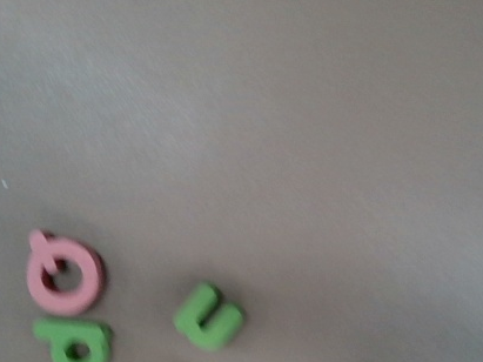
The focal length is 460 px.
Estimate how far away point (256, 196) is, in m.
0.203
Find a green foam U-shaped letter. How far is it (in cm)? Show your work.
Pixel: (209, 316)
Edge pixels: (186, 299), (232, 338)
Apparent size = sqrt((232 - 186)**2 + (338 - 299)**2) = 60 px
Actual size ~ 2.7 cm
Depth = focal length * actual size / apparent size = 460 * 2.7 / 60 = 20.7 cm
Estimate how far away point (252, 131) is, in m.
0.200
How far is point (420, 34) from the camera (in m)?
0.196
